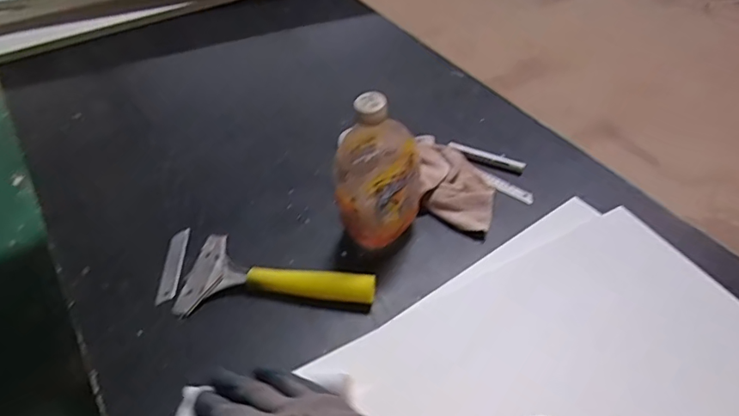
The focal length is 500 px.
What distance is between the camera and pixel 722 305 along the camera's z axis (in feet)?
1.71

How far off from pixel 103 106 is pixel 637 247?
0.81 metres

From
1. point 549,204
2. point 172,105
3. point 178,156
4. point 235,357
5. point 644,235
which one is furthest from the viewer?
point 172,105

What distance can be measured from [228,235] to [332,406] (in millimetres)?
281

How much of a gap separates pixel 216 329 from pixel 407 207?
0.844 feet

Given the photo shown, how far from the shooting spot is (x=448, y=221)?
0.63m

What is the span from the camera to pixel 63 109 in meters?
0.81

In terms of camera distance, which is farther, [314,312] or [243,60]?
[243,60]

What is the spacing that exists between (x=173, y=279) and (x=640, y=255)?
1.742 ft

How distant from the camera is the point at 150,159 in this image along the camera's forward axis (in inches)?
29.02

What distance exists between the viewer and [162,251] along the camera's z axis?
1.998 ft

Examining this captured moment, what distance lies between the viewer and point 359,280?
545mm

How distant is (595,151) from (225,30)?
1513 mm

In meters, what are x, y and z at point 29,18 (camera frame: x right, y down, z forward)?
(-0.616, -0.344, 0.911)

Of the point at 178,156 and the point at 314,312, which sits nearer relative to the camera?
the point at 314,312

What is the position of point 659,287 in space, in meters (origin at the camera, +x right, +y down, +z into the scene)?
(0.317, 0.087, 0.549)

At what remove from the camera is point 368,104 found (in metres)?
0.48

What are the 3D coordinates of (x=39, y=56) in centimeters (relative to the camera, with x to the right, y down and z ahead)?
(-61.2, -28.1, 93.1)

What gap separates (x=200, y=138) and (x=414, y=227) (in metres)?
0.35

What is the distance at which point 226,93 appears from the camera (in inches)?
33.60

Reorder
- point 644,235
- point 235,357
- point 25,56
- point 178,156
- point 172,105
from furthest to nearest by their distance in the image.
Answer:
point 25,56, point 172,105, point 178,156, point 644,235, point 235,357

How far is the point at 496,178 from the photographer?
691 millimetres

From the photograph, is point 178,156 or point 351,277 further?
point 178,156
